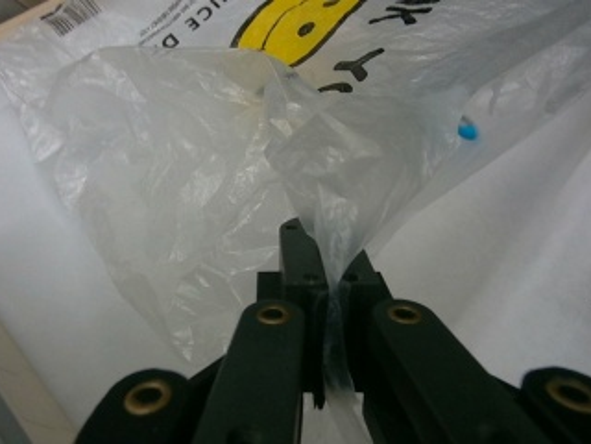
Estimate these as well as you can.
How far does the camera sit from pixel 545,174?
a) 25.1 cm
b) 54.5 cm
a) 25.1 cm
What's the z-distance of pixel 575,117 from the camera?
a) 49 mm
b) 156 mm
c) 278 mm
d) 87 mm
c) 278 mm
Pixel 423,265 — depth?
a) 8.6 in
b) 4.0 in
a) 8.6 in
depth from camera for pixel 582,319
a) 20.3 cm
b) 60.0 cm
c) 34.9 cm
a) 20.3 cm
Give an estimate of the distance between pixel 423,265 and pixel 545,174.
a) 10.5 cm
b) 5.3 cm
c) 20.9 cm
a) 10.5 cm
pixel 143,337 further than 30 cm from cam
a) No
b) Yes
a) No
